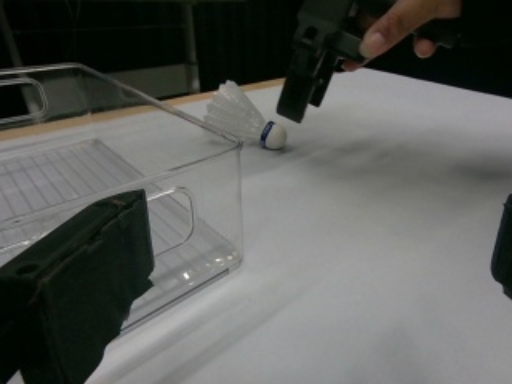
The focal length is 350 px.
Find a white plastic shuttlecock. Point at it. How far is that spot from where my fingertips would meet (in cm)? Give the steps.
Where the fingertips would meet: pixel (319, 215), depth ≈ 11.4 cm
White plastic shuttlecock: pixel (234, 116), depth ≈ 34.7 cm
Forward = object depth - fingertip depth = 34.7 - 11.4 = 23.3 cm
Right of the fingertips ≈ -6.5 cm
Down from the fingertips ≈ -8.4 cm
Straight-line distance = √(forward² + right² + down²) = √(23.3² + (-6.5)² + (-8.4)²) = 25.6 cm
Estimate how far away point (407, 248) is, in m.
0.23
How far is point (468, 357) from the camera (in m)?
0.17
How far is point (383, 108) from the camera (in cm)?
50.3
